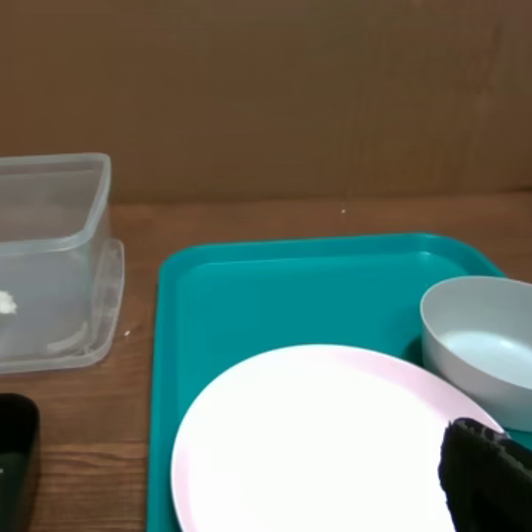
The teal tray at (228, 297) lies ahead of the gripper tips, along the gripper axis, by 29.6 cm.
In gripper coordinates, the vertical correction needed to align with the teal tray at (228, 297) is 13.7 cm down.
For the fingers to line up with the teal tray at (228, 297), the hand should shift 1.2 cm right.
